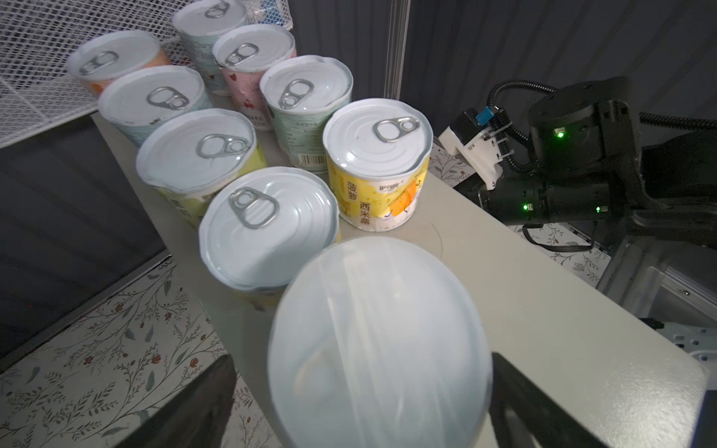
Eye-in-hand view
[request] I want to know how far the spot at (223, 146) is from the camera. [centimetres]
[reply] Approximately 17.0 cm.
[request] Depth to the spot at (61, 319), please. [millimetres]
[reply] Roughly 526 mm.
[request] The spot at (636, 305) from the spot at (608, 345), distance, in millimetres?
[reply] About 550 mm apart.
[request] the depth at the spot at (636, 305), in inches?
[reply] Looks like 20.4 in.
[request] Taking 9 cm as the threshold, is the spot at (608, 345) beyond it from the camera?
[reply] Yes
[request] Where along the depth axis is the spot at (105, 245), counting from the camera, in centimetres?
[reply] The spot at (105, 245) sits about 51.8 cm away.
